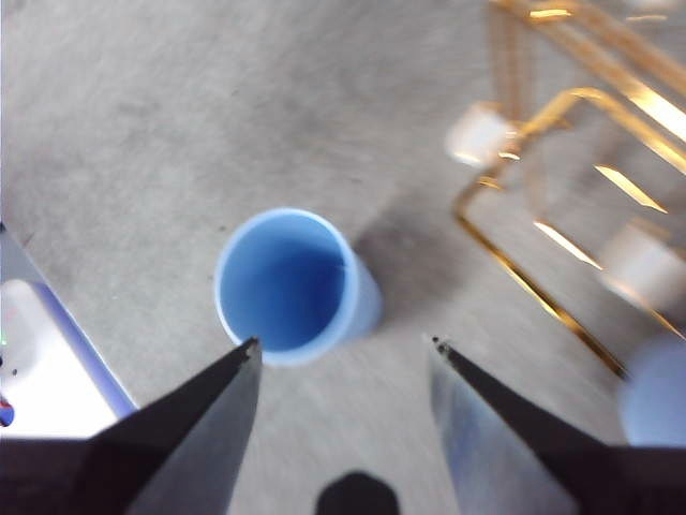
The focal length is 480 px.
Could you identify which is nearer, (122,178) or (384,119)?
(384,119)

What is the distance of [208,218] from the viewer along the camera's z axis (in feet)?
1.331

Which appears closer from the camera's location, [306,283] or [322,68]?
[306,283]

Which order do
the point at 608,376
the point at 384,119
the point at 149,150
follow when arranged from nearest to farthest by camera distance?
the point at 608,376
the point at 384,119
the point at 149,150

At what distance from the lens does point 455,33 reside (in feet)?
1.219

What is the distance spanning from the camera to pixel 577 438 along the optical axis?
0.274 ft

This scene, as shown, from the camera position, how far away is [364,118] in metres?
0.380

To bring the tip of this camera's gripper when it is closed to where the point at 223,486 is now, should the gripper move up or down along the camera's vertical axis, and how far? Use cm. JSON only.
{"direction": "down", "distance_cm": 1.9}

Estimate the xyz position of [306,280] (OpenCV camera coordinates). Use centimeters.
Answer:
(-3.3, 1.8, 35.1)

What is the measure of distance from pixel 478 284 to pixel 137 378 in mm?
281

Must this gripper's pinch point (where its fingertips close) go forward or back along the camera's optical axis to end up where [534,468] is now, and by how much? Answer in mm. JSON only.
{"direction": "back", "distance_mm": 46}

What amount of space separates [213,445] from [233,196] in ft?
1.074

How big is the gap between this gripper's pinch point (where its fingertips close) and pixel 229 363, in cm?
3.2

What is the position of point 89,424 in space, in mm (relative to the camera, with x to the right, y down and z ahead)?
(-219, 141, 406)

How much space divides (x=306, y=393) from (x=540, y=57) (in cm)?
29.5

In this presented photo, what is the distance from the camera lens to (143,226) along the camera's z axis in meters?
0.423

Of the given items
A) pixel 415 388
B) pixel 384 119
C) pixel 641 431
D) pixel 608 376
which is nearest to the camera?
pixel 641 431

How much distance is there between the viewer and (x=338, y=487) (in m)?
0.333

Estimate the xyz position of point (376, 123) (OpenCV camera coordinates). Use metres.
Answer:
(0.020, -0.103, 0.376)

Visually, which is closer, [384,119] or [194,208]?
[384,119]

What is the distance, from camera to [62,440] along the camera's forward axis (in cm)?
5.7

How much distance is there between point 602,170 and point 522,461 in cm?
29.0

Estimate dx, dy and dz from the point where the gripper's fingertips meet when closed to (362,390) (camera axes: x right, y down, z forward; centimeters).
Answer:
(0.7, 6.5, 21.8)

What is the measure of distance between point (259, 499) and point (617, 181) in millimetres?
328

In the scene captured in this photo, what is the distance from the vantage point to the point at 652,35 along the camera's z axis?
0.329 meters

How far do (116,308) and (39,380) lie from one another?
10.1 cm

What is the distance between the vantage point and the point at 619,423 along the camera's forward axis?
0.953ft
